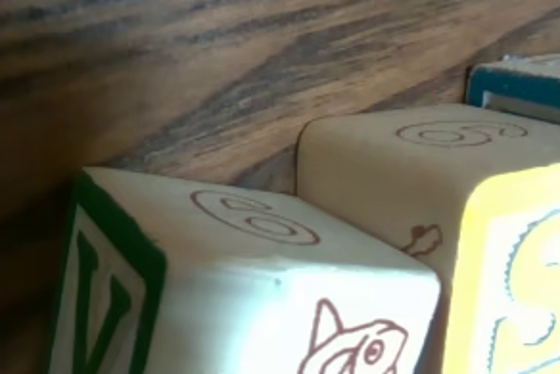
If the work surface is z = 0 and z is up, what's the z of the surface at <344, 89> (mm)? approx. 0 mm
